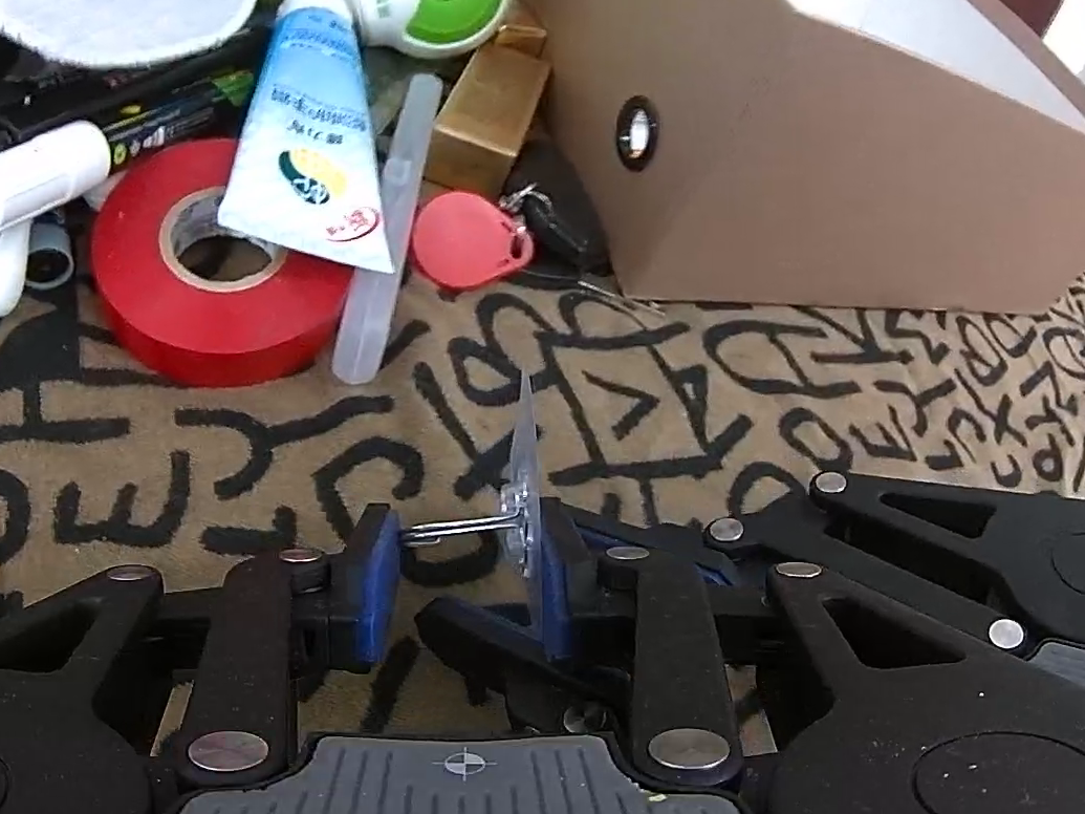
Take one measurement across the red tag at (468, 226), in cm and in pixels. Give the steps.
Real size ~ 3.1 cm
Edges: (461, 191), (480, 287)
Size in pixels = sqrt((480 - 461)**2 + (287 - 191)**2) = 98 px
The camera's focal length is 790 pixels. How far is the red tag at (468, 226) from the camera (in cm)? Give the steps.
Depth = focal length * real size / size in pixels = 790 * 3.1 / 98 = 25.0 cm
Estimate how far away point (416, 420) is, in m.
0.206
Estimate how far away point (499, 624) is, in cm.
13.1
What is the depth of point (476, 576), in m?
0.180
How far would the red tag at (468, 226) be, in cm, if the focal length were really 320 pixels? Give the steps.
Depth = focal length * real size / size in pixels = 320 * 3.1 / 98 = 10.1 cm
